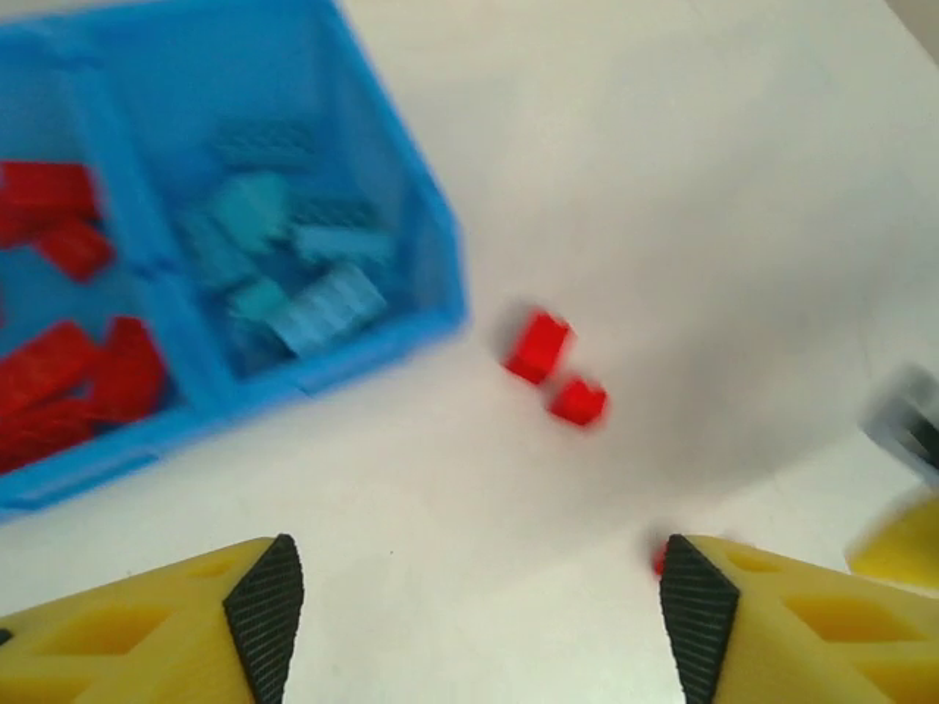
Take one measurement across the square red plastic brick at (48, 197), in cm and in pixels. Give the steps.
Real size ≈ 3.4 cm
Edge pixels: (48, 216), (49, 163)
Size in pixels = sqrt((49 - 48)^2 + (216 - 163)^2) = 53 px
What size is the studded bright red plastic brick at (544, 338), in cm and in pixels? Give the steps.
Real size ≈ 4.6 cm
Edge pixels: (523, 377), (556, 318)
Size in pixels = sqrt((556 - 523)^2 + (377 - 318)^2) = 68 px
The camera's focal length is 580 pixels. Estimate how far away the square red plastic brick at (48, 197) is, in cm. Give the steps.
Distance = focal length * real size / size in pixels = 580 * 3.4 / 53 = 37.2 cm
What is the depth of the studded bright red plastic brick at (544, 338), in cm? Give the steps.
Distance = focal length * real size / size in pixels = 580 * 4.6 / 68 = 39.2 cm
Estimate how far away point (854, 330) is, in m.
0.47
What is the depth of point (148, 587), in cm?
7.3
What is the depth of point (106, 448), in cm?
29.7
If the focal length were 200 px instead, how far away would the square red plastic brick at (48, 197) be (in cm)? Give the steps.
Distance = focal length * real size / size in pixels = 200 * 3.4 / 53 = 12.8 cm
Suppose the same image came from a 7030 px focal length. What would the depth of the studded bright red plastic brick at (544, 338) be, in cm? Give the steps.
Distance = focal length * real size / size in pixels = 7030 * 4.6 / 68 = 475.6 cm
